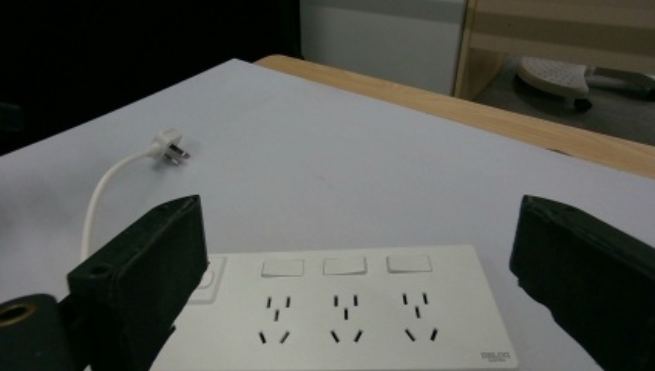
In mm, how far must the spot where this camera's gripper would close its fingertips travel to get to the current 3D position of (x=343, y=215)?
194

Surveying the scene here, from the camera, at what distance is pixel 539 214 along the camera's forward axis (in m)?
0.08

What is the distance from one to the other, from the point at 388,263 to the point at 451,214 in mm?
96

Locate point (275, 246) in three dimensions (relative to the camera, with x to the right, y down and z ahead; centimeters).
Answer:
(-4.3, 5.2, 28.4)

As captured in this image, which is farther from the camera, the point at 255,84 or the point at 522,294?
the point at 255,84

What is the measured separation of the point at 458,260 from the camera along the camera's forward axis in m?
0.23

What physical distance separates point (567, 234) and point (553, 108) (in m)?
1.77

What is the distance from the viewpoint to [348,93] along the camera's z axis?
0.49m

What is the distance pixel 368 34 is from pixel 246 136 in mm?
1301

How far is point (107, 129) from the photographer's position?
18.67 inches

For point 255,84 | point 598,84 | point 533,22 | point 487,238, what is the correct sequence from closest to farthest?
point 487,238 < point 255,84 < point 533,22 < point 598,84

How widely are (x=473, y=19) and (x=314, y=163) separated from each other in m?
1.23

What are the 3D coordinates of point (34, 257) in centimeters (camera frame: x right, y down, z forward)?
(-26.2, 6.5, 29.9)

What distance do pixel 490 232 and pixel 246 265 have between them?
19.6 centimetres

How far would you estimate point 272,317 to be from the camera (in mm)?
210

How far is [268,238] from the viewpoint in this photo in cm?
29.2

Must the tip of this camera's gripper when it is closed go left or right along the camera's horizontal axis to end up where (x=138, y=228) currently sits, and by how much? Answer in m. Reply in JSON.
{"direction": "left", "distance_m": 0.050}

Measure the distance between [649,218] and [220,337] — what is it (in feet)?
1.11

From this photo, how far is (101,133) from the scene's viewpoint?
46.5 cm

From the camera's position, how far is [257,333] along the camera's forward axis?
203 millimetres

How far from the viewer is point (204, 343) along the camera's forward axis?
0.20 meters

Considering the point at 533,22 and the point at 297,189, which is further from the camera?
the point at 533,22

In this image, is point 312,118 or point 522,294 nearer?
point 522,294

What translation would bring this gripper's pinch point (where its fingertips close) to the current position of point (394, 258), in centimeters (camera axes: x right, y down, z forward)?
(3.8, 4.5, 12.1)

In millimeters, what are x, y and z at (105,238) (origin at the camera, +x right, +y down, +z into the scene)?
(-205, 50, 309)

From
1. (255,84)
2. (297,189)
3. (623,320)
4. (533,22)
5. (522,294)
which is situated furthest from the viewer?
(533,22)

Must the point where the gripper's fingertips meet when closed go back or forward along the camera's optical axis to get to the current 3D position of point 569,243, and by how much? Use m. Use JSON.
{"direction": "back", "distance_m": 0.039}
